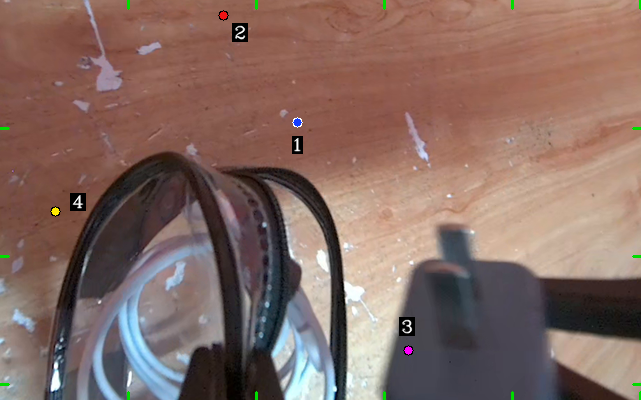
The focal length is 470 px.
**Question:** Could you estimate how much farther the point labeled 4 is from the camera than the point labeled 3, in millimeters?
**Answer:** 53 mm

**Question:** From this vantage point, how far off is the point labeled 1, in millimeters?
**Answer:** 221 mm

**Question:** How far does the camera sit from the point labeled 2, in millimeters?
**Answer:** 195 mm

